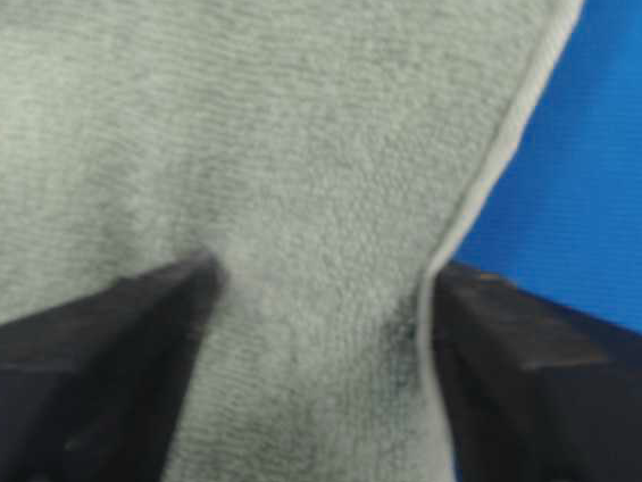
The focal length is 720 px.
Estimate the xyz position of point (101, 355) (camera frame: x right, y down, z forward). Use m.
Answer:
(-0.030, 0.016, 0.099)

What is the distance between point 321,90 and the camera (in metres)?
0.137

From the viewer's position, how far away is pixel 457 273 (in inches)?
5.63

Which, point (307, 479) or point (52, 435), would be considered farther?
point (307, 479)

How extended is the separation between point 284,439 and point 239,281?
0.033m

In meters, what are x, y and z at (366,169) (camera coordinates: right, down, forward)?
(0.009, -0.013, 0.137)

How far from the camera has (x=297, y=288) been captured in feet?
0.459

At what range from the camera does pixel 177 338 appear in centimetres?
14.0

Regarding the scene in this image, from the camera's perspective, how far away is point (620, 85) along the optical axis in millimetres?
130

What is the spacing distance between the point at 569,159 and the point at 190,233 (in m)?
0.073

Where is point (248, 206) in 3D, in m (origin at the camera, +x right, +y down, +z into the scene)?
(-0.014, -0.007, 0.140)

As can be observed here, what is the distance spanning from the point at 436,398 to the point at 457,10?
72 mm

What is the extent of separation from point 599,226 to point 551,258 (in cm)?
1.0

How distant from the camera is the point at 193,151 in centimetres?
13.9

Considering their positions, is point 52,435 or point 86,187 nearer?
point 52,435

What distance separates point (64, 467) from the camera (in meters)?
0.089

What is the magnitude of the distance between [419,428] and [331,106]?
0.209 feet

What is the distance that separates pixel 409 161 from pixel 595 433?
2.49 inches

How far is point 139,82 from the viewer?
0.141 metres

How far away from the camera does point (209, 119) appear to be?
0.139 meters
